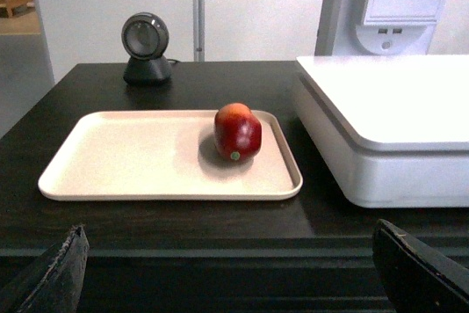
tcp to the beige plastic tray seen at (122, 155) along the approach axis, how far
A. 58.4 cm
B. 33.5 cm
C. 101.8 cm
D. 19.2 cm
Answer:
B
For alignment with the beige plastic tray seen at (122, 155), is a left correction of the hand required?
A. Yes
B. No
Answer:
A
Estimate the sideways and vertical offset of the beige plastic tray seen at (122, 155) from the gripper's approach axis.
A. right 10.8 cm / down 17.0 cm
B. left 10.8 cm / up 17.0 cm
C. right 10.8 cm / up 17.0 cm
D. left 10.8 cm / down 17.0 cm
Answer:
D
